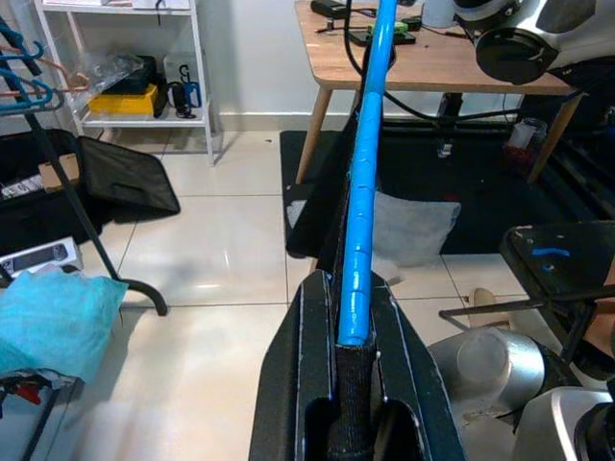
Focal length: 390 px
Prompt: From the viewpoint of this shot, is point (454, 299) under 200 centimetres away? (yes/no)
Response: yes

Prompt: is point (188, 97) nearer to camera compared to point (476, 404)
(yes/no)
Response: no

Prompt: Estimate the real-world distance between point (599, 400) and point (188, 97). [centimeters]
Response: about 186.1 centimetres

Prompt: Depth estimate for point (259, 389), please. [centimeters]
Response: about 7.3 centimetres

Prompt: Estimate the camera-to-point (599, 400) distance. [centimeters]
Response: about 32.5 centimetres

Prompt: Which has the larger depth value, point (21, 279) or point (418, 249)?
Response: point (418, 249)

